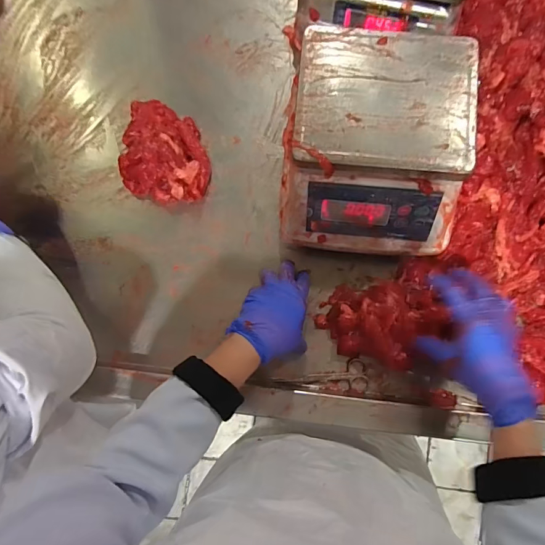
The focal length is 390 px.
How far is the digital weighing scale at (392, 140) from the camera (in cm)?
49.5
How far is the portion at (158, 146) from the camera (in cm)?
58.5
